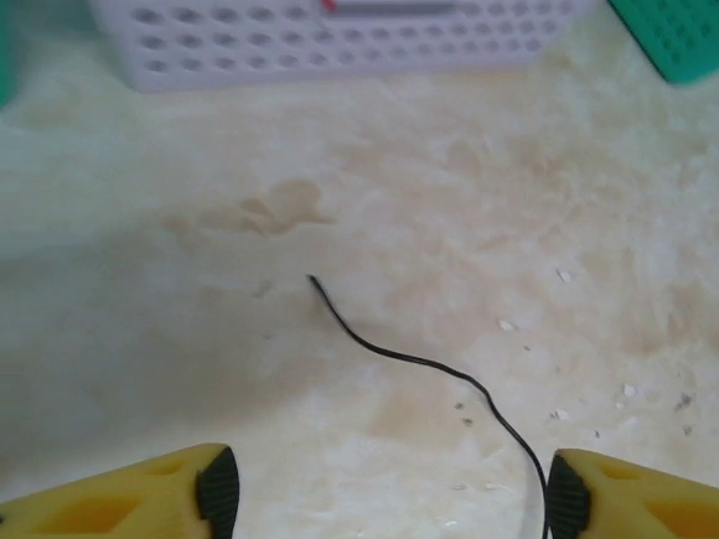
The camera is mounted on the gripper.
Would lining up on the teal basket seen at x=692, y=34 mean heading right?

yes

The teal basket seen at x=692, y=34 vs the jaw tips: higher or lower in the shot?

higher

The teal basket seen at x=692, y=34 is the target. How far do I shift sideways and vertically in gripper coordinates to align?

right 0.193 meters / up 0.086 meters

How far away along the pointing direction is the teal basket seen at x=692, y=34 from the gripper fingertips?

0.285 meters

